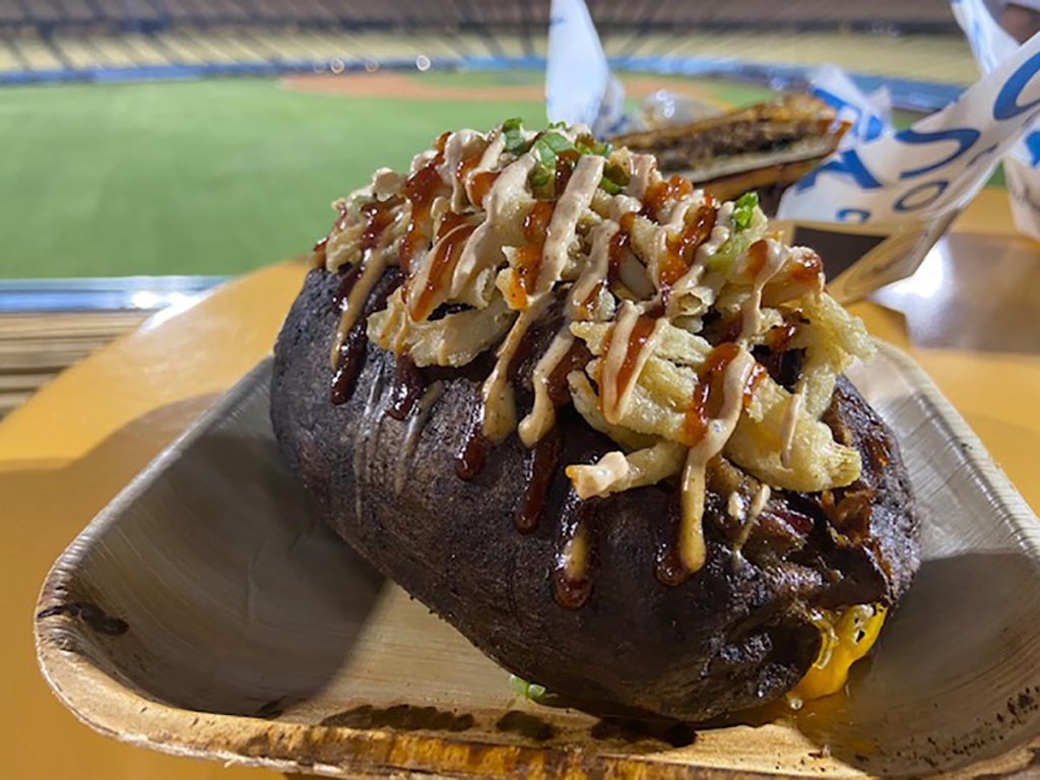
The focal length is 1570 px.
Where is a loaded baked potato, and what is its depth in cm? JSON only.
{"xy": [594, 428], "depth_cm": 27.0}
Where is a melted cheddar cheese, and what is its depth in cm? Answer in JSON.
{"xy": [838, 650], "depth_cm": 28.2}
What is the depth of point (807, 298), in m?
0.28
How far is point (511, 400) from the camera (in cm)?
28.0
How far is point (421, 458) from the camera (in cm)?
29.3
